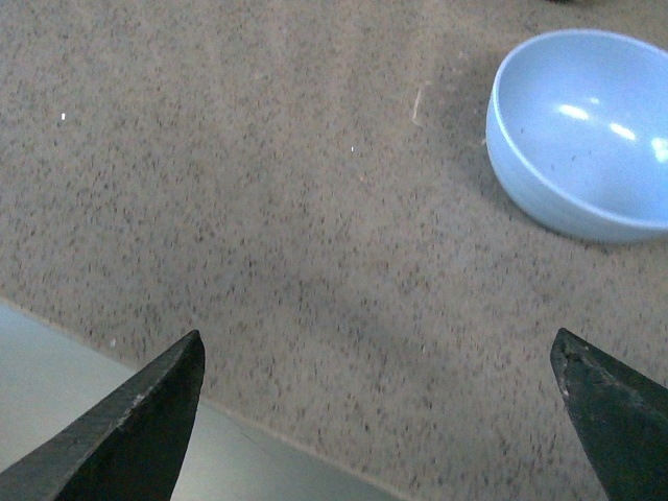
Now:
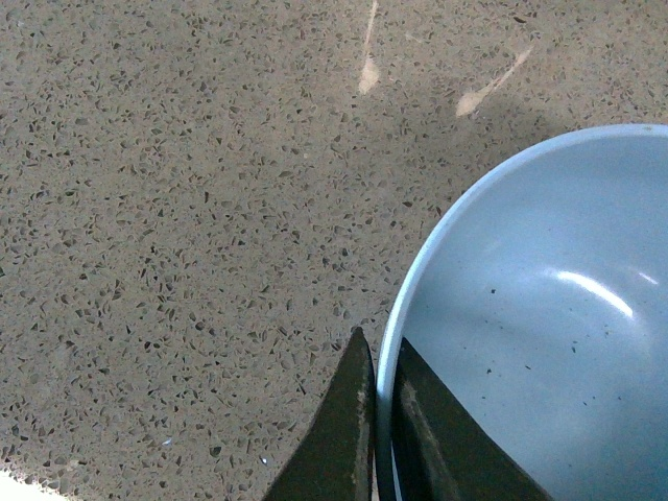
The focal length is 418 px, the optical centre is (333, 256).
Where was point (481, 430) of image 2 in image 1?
on the gripper
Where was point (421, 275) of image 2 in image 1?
[505, 69]
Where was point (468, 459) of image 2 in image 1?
on the gripper
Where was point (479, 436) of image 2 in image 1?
on the gripper
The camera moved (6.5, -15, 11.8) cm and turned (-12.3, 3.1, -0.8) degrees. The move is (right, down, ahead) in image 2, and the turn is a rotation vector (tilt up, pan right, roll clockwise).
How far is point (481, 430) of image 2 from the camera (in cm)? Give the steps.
Same point in image 1: it moves with the camera, so can't triangulate
Depth ≈ 6.8 cm
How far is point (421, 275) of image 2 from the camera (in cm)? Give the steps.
Same point in image 1: (505, 69)
Lens distortion: small
With the camera's turn undone = (505, 69) rotated by (12.3, -3.1, 0.8) degrees = (503, -43)
Parallax in y = -43 - 275 = -318 px
Pixels from centre = -43 - 256 = -299 px
Depth = (focal length * move down - pixels from centre * move ahead) / parallax = (418 * (-15) - (-299) * 11.8) / (-318) = (-6270 - (-3528.2)) / (-318) = -2741.8 / (-318) = 8.6 cm
